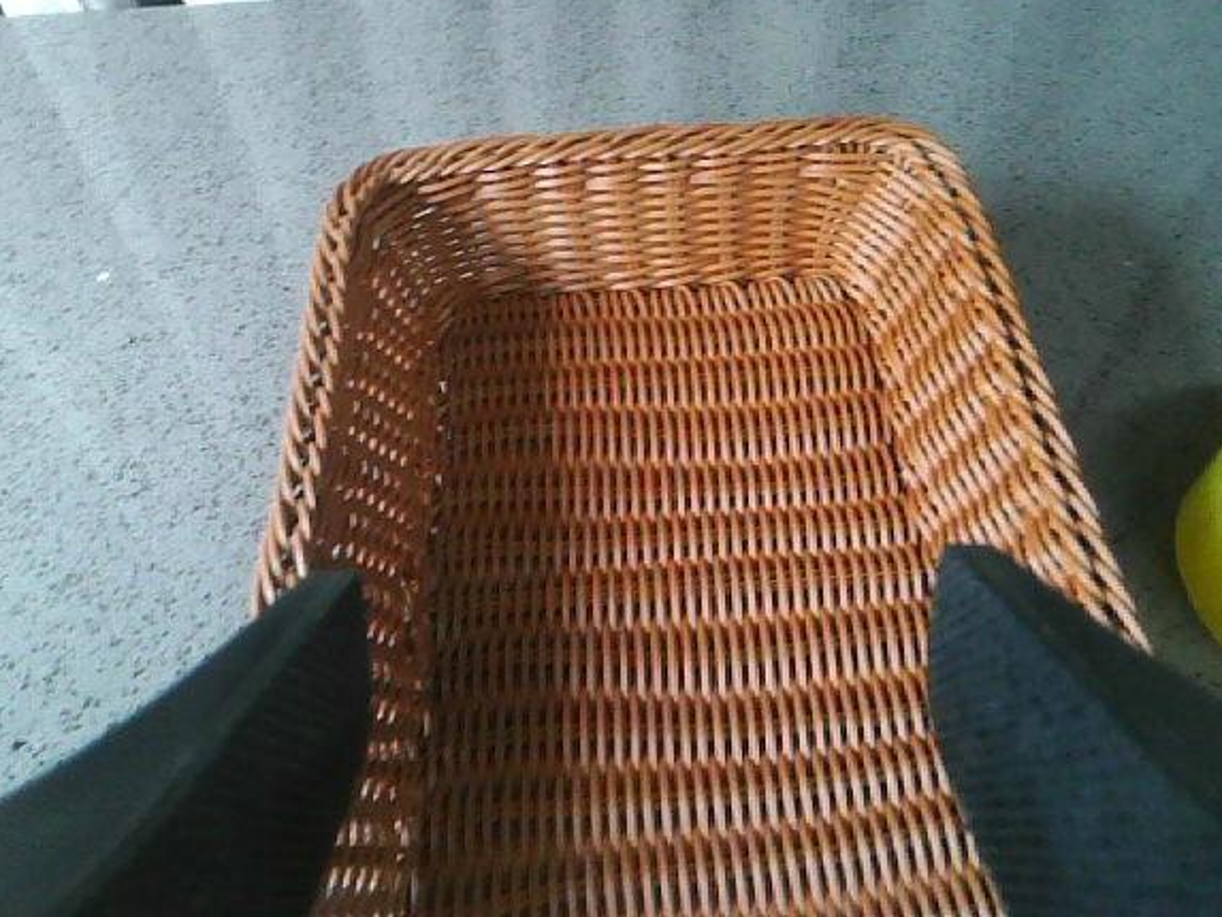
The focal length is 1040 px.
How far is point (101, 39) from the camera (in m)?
0.56
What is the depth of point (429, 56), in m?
0.56
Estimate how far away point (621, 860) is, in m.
0.30
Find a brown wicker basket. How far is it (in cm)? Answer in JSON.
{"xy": [657, 406], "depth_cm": 40.2}
